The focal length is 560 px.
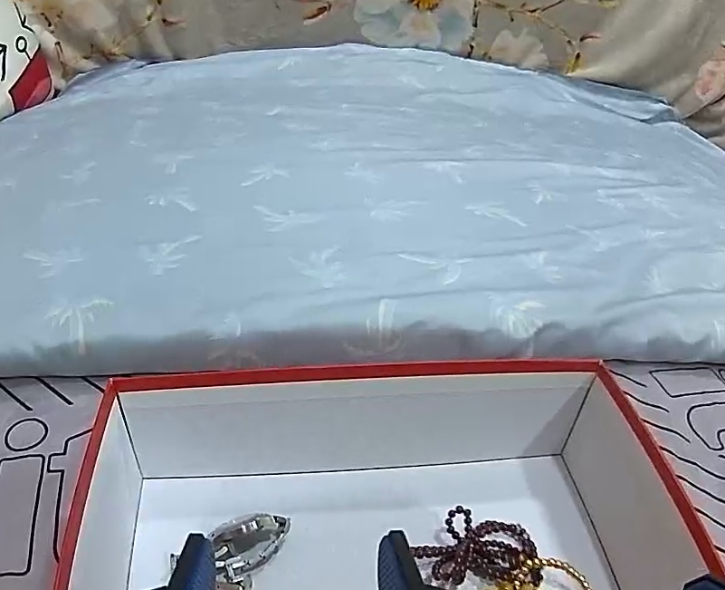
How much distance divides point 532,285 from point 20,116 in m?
0.768

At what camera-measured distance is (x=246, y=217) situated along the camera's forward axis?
0.415 metres

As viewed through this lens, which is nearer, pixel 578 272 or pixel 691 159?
pixel 578 272

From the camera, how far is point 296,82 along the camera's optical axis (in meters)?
0.829

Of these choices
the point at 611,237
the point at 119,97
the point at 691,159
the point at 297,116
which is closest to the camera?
the point at 611,237

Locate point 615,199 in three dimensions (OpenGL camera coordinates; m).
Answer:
(0.272, 0.111, -0.554)

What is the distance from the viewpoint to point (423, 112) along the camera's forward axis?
0.738 meters

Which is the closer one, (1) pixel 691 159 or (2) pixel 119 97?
(2) pixel 119 97

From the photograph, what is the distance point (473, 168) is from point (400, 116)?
0.637 feet

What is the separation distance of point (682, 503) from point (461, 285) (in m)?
0.203

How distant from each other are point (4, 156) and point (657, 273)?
2.266 ft

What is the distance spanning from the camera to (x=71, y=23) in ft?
2.774

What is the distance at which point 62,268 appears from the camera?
34.0cm

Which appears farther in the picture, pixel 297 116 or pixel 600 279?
pixel 297 116

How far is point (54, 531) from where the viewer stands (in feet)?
0.698

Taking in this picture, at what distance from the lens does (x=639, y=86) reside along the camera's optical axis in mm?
1011

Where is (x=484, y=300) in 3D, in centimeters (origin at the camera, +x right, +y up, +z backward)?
(7.6, -0.2, -34.1)

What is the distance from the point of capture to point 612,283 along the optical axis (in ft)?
1.276

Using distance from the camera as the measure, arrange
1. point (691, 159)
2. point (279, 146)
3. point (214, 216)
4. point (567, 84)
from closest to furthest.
1. point (214, 216)
2. point (279, 146)
3. point (691, 159)
4. point (567, 84)

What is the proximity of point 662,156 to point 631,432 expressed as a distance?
749mm

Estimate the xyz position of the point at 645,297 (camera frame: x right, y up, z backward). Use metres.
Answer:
(0.209, 0.006, -0.375)

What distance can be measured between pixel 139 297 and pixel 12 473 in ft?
0.424

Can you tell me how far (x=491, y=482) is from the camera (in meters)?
0.264
